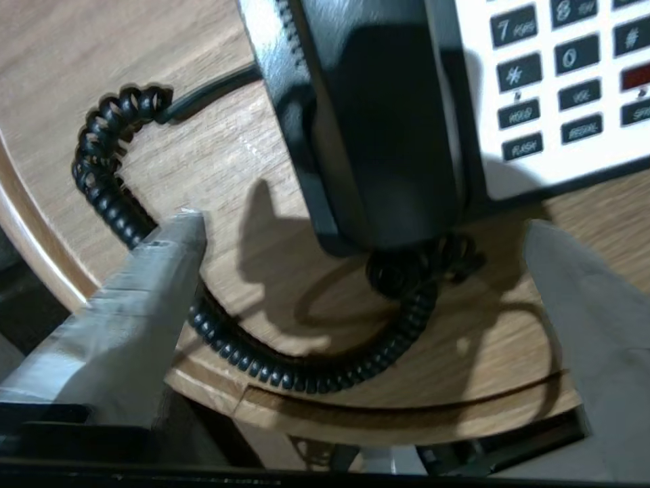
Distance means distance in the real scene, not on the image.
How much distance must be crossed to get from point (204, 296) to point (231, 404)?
6.3cm

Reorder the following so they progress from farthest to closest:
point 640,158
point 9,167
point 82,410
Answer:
point 9,167, point 640,158, point 82,410

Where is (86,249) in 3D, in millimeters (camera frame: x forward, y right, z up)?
(218, -119, -3)

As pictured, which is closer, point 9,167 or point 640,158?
point 640,158

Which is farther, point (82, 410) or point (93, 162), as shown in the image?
point (93, 162)

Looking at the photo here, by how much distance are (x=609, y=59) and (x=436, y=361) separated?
0.157 meters

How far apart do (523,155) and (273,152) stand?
107mm

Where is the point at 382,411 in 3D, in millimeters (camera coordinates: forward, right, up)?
(240, 32, -92)

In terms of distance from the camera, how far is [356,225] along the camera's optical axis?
15.2cm

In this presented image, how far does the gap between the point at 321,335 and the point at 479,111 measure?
0.135 meters

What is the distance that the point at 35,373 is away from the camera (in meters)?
0.080

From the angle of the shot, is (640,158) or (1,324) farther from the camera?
(1,324)

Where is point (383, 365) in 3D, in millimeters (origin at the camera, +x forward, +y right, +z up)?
(213, 29, -59)

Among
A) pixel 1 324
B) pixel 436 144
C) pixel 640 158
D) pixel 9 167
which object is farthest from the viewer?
pixel 1 324

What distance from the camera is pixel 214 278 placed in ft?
0.728

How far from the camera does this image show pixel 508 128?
15.7 centimetres

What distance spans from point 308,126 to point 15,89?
0.472 ft

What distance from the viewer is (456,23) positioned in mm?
139

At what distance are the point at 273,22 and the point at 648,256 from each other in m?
0.212

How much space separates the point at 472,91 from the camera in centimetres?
14.9

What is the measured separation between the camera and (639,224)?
0.710 feet

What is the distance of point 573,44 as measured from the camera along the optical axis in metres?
0.141

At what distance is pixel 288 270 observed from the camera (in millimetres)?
223
